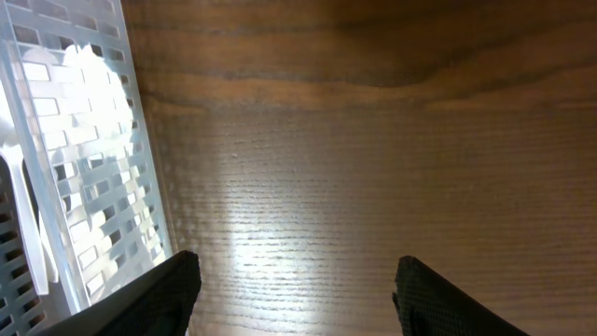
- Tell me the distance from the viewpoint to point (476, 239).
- The camera is 7.9 inches from point (476, 239).
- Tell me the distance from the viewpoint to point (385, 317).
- The camera is 8.7 inches from point (385, 317).
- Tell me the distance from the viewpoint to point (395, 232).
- The camera is 8.0 inches from point (395, 232).
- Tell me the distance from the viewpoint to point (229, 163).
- The camera is 8.0 inches from point (229, 163).
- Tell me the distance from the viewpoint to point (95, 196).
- The camera is 6.1 inches from point (95, 196).
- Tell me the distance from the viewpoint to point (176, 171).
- The camera is 8.2 inches from point (176, 171).
